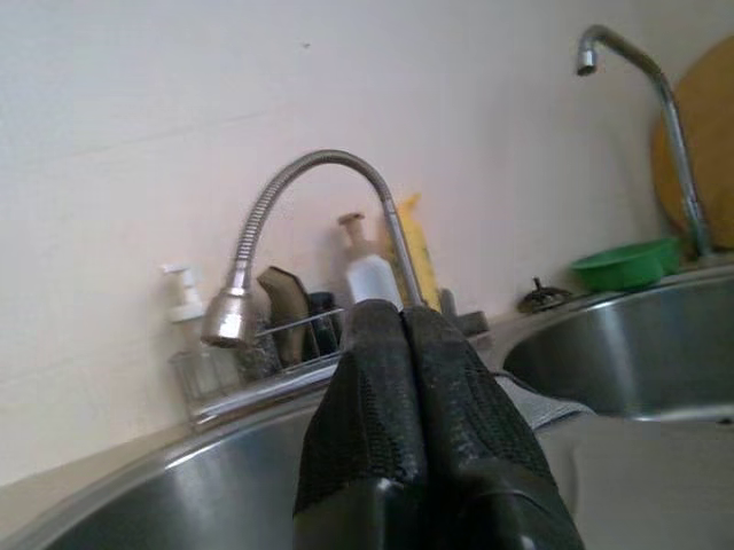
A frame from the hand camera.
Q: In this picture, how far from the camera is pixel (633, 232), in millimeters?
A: 760 millimeters
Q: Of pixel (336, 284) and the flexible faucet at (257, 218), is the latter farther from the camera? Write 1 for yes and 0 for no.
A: 0
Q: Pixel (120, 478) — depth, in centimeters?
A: 41.8 centimeters
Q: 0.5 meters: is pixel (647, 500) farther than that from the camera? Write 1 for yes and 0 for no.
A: 0
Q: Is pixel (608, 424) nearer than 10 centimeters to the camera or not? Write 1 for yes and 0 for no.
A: 0
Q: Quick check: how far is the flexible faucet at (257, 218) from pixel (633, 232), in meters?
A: 0.651 meters
